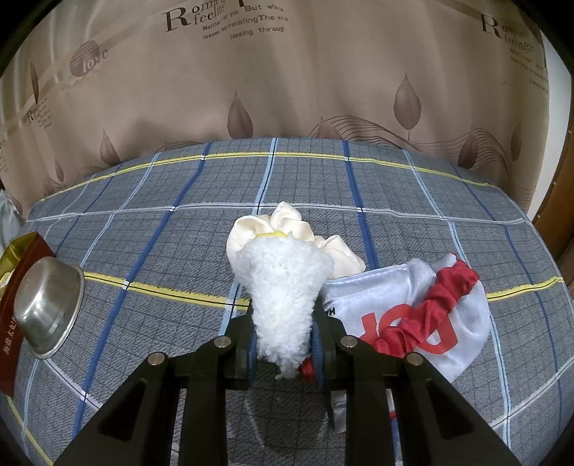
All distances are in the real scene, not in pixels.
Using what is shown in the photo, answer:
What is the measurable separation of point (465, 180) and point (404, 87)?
18.0 centimetres

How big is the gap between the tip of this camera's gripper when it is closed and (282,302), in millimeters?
41

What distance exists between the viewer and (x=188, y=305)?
0.475 ft

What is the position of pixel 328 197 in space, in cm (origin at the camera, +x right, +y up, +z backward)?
(4.5, 4.8, -22.7)

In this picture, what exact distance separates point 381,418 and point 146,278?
190mm

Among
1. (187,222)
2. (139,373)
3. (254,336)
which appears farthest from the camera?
(187,222)

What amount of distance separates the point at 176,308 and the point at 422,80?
1.379ft

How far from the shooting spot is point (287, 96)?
263 mm

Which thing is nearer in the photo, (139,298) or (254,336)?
(254,336)

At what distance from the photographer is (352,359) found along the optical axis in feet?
0.224

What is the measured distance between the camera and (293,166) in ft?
0.893

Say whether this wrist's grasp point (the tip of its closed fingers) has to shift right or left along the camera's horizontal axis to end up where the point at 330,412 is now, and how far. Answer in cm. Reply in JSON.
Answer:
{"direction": "right", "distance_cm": 2.3}

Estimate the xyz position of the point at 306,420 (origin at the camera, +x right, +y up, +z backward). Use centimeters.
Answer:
(1.1, -9.6, -9.0)

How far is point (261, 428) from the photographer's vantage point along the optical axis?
0.087 metres

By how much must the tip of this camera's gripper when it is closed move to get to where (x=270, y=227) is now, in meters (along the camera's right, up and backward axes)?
(-0.012, 0.047, -0.028)

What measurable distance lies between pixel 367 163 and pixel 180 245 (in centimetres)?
25.1

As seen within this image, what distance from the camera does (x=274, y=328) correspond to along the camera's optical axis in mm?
86

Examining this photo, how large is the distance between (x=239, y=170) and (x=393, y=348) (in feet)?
0.852

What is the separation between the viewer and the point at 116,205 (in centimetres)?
25.0

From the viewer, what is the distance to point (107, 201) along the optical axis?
26.0 cm

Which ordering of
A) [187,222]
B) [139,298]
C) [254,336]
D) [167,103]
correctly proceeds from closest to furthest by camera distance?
1. [254,336]
2. [139,298]
3. [187,222]
4. [167,103]

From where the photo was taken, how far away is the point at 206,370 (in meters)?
0.061

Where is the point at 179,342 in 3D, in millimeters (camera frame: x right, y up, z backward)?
(-71, -66, -124)

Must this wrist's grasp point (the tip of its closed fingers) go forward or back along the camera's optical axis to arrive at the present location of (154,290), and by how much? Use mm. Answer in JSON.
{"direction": "forward", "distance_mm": 24}

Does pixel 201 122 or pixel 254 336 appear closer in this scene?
pixel 254 336

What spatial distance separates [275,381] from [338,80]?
1.147 feet
